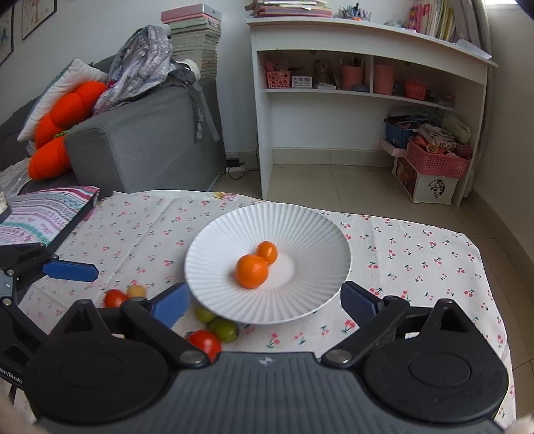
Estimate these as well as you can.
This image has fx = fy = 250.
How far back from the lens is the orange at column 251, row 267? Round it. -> 29 cm
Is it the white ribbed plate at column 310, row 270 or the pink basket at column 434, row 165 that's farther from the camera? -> the pink basket
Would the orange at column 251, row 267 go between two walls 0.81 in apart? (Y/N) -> N
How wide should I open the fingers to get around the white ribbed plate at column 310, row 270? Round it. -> 21 cm
